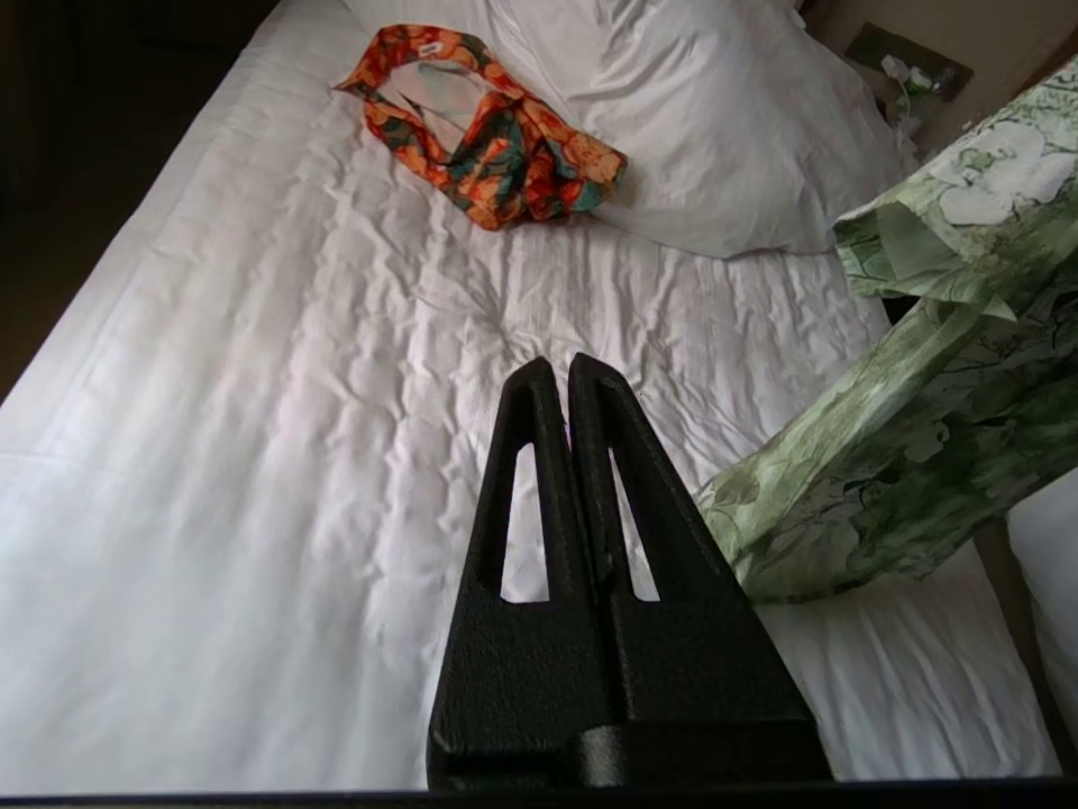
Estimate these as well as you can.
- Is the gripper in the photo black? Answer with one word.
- Yes
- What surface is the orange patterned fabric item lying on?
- It is lying on a bed with white bedding.
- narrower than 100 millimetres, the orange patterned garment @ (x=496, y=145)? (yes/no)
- no
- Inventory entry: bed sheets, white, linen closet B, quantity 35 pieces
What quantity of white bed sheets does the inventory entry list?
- 35 pieces
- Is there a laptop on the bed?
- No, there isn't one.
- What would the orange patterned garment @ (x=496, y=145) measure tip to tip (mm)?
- 428 millimetres
